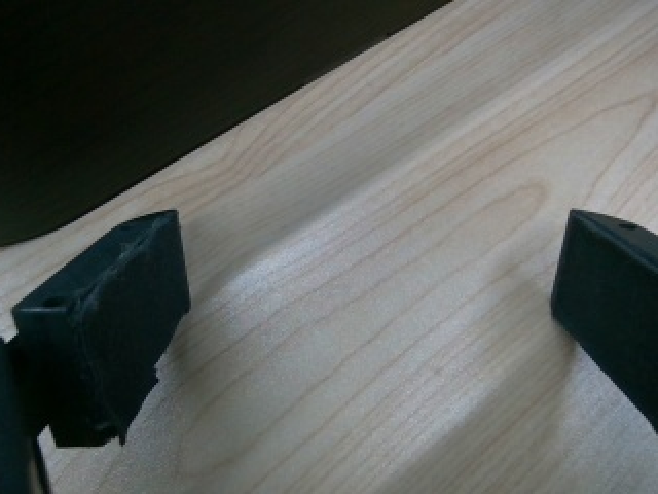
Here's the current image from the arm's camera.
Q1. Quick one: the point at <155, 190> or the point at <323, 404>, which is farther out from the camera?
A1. point at <155, 190>

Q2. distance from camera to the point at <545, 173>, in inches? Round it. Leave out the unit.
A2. 4

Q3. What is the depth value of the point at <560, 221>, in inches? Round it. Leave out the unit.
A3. 4

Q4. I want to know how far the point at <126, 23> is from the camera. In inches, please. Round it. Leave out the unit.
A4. 3

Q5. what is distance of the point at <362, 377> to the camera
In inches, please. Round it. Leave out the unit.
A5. 4

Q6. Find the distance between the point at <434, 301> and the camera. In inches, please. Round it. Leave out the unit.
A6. 4

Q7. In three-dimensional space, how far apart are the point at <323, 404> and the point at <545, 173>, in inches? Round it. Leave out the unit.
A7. 3

